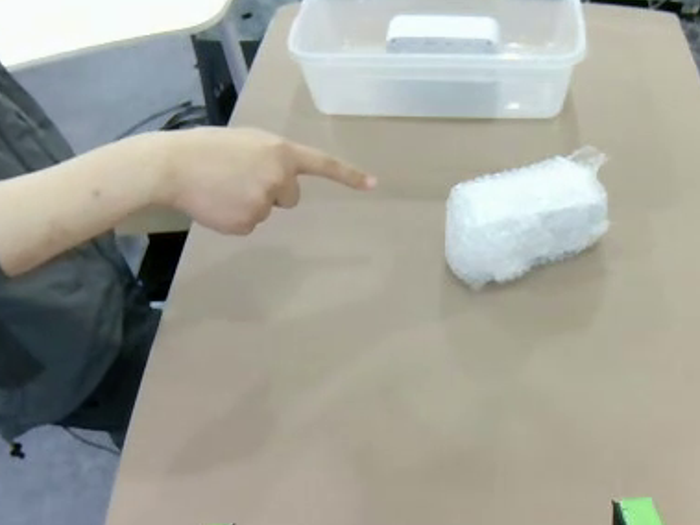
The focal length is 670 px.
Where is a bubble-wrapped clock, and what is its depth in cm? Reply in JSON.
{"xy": [525, 220], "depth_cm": 57.2}
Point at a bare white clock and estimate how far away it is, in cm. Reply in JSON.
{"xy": [442, 34], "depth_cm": 72.8}
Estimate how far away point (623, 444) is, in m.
0.538
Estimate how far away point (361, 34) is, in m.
0.843
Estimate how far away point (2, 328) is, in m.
0.578
